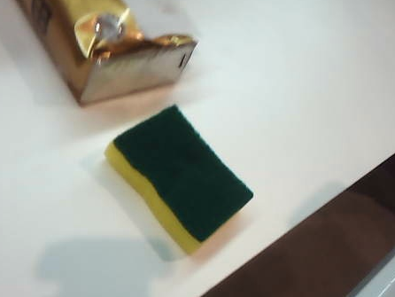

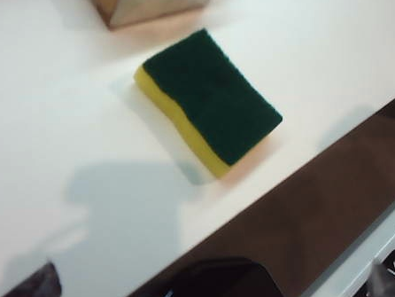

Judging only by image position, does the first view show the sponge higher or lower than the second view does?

Lower.

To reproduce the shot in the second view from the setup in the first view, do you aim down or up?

Down.

